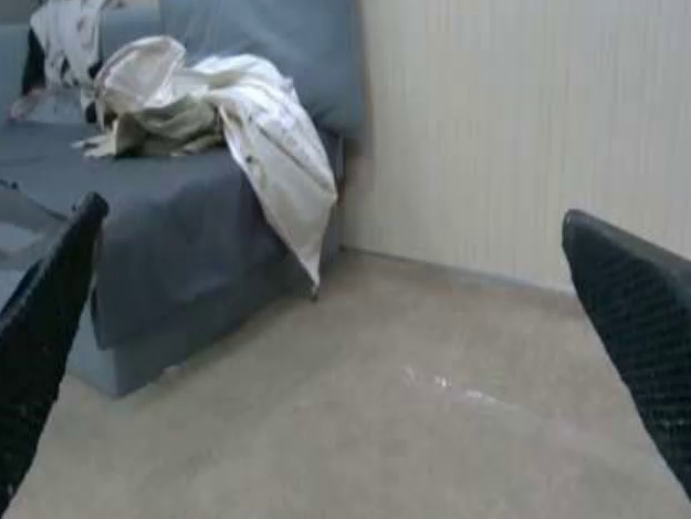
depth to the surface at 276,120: 117.6 centimetres.
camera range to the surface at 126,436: 89.4 centimetres.
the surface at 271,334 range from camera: 116.7 centimetres.
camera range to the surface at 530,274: 129.7 centimetres.
